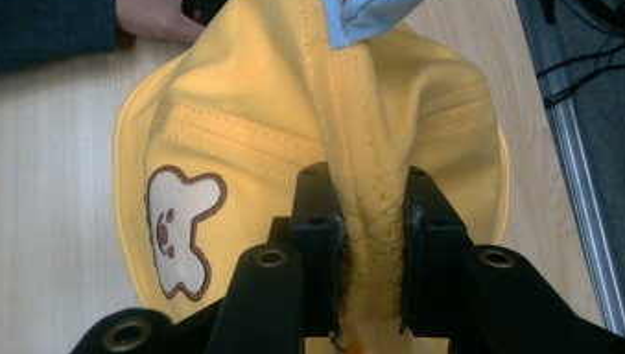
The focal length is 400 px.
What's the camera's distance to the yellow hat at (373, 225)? The yellow hat at (373, 225) sits about 8.8 cm away.
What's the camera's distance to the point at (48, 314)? The point at (48, 314) sits about 34.3 cm away.
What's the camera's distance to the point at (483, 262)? The point at (483, 262) sits about 7.1 cm away.
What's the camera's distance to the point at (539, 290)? The point at (539, 290) sits about 6.3 cm away.
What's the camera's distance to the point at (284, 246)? The point at (284, 246) sits about 7.6 cm away.
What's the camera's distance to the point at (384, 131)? The point at (384, 131) sits about 8.8 cm away.
